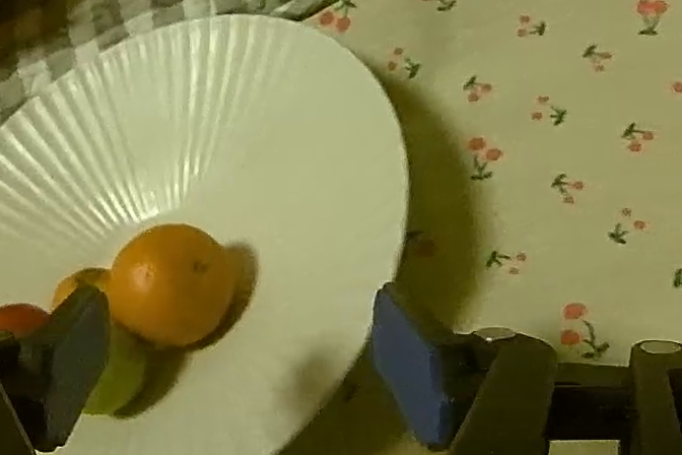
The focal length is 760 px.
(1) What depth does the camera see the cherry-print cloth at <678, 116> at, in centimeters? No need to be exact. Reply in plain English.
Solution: From the viewpoint of this photo, the cherry-print cloth at <678, 116> is 23 cm away.
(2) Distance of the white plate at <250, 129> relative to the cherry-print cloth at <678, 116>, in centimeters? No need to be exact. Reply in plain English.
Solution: As the crow flies, the cherry-print cloth at <678, 116> to the white plate at <250, 129> is 16 cm.
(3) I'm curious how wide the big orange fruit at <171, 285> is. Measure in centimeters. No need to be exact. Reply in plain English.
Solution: The width of the big orange fruit at <171, 285> is 4 cm.
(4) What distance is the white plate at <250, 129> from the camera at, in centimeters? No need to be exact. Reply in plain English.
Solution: Along the camera's viewing axis, the white plate at <250, 129> is 29 cm out.
